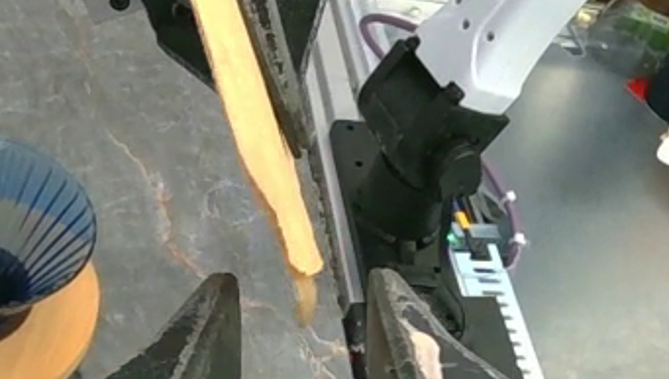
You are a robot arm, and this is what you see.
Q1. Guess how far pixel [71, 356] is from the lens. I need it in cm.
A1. about 38.2 centimetres

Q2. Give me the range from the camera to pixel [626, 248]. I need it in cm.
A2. about 69.4 centimetres

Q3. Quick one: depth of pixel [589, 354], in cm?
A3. about 61.0 centimetres

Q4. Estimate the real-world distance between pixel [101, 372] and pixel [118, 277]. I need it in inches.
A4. about 2.7 inches

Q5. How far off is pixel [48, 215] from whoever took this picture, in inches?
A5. about 15.3 inches

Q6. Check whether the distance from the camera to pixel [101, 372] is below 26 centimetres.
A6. no

